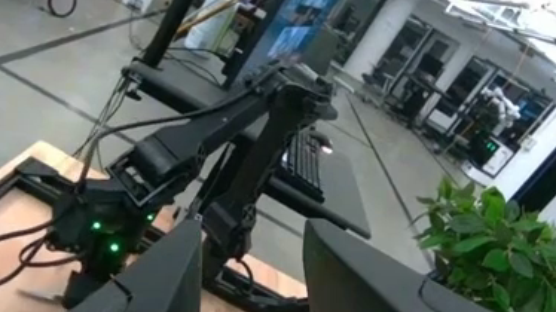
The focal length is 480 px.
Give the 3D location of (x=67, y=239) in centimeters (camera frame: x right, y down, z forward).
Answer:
(-24.0, 9.6, 52.1)

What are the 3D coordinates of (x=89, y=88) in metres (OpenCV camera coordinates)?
(-1.399, -0.503, 3.420)

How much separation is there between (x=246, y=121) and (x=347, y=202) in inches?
33.83

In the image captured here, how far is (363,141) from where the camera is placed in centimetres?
567.4

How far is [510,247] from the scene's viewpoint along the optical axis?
2.087 ft

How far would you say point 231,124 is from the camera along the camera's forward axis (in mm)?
617

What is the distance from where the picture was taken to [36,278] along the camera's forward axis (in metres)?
0.646

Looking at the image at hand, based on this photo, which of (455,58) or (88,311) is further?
(455,58)

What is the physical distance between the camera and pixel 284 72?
27.32 inches

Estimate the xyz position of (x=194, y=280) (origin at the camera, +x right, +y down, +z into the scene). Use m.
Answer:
(-0.015, 0.022, 0.086)

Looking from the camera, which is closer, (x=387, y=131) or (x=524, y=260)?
(x=524, y=260)

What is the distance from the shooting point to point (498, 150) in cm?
585.6

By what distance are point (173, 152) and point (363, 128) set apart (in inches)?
215.02

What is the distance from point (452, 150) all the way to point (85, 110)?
4.527 m

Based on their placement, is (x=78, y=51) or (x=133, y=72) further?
(x=78, y=51)

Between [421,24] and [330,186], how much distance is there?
5062mm

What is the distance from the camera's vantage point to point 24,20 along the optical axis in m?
3.776

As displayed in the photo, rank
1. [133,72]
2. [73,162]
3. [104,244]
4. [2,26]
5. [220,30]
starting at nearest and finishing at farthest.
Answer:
[104,244] < [73,162] < [133,72] < [220,30] < [2,26]

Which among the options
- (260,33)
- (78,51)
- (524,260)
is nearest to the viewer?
(524,260)

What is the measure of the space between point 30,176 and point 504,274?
2.420 ft

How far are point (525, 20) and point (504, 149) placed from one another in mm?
1447

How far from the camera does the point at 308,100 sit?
0.687m

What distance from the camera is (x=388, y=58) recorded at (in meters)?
6.135
